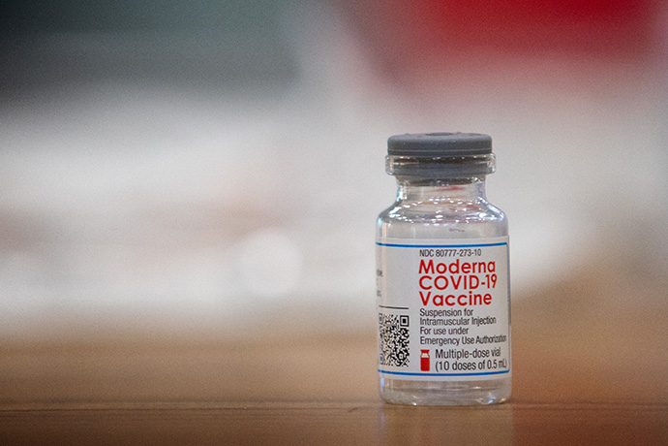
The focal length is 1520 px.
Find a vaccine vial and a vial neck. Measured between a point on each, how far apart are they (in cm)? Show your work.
Vaccine vial: at (443, 276), depth ≈ 27.3 cm
Vial neck: at (441, 189), depth ≈ 28.5 cm
Gap across the image ≈ 1.6 cm
Depth gap = 28.5 - 27.3 = 1.2 cm
Total distance = √(gap across the image² + depth gap²) = √(1.6² + 1.2²) = 2.0 cm
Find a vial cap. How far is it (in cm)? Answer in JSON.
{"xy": [440, 155], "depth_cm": 27.3}
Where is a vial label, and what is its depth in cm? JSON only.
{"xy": [443, 308], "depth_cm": 27.4}
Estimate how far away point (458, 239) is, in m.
0.27
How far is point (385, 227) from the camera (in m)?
0.28
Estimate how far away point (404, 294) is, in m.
0.28
